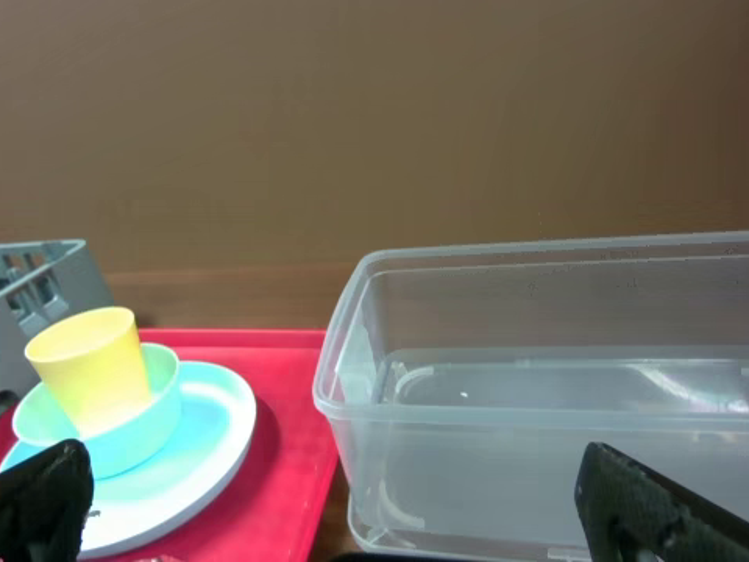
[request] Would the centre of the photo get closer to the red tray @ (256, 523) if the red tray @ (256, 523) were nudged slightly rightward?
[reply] yes
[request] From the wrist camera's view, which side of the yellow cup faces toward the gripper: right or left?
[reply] right
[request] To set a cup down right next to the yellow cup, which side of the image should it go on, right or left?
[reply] left
